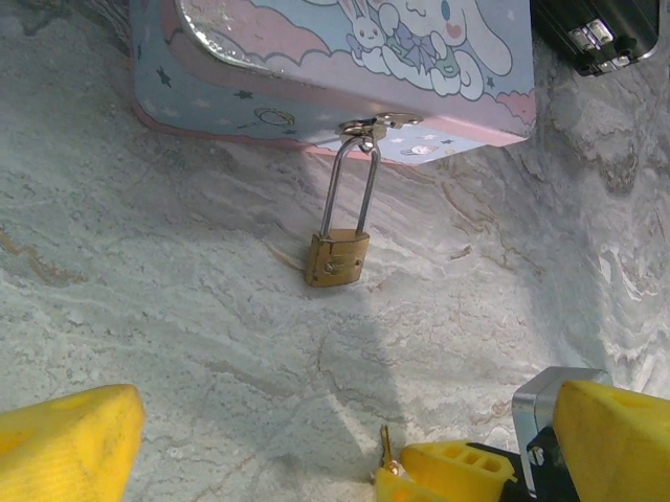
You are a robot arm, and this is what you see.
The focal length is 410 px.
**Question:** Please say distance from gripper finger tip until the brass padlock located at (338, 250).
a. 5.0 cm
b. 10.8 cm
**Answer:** b.

